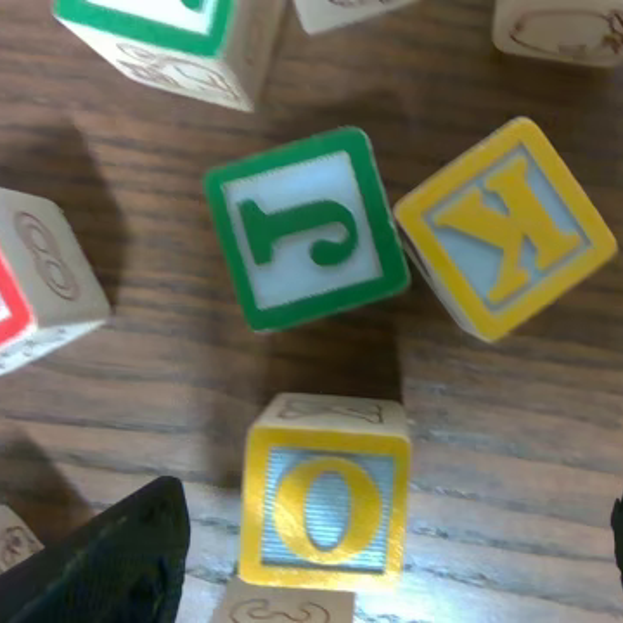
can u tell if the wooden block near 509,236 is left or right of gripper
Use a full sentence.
To reach the wooden block near 509,236, the hand has to go right.

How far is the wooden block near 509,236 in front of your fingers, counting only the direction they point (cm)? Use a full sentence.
The approach depth from the fingertips to the wooden block near 509,236 is about 2.5 cm.

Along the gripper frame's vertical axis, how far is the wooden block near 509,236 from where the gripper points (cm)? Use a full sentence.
Measured in the wrist cam image, the wooden block near 509,236's vertical distance from the end effector's aim line is 4.0 cm up.

